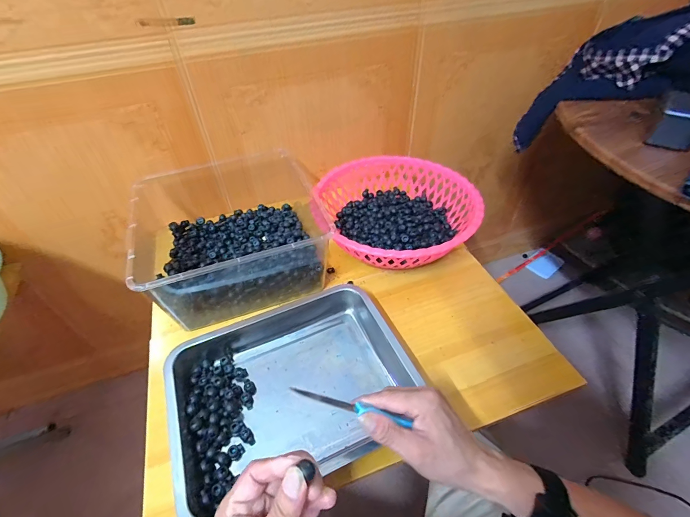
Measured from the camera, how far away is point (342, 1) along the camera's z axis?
1.959ft

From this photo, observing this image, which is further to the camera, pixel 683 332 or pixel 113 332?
pixel 683 332

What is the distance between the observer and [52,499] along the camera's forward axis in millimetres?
795

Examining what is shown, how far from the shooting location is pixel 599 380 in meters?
1.012

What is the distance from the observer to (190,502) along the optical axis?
36.1 cm

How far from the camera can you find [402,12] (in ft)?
2.113

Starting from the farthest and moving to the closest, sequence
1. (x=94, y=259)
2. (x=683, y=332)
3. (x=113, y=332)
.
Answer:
1. (x=683, y=332)
2. (x=113, y=332)
3. (x=94, y=259)

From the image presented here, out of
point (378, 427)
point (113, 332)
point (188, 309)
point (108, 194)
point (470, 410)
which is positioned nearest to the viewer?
point (378, 427)

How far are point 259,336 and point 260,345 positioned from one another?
0.54 inches

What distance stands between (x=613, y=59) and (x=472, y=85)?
262mm

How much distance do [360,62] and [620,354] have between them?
1112mm

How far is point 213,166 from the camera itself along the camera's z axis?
69.9cm

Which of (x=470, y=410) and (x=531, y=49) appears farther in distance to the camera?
(x=531, y=49)

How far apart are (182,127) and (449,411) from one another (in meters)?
0.642

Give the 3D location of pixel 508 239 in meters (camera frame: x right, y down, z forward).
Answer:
(0.629, -0.072, 1.335)

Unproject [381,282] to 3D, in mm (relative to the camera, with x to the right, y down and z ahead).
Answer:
(66, 45, 622)

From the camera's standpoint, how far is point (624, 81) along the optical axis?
0.602 meters

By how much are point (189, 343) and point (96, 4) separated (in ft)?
1.676

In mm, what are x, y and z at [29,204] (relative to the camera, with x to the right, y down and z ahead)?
(-608, -103, 642)

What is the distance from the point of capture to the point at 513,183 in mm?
1039

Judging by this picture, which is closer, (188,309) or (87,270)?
(188,309)

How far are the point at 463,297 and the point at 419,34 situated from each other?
20.32 inches

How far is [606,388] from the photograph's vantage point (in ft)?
3.251
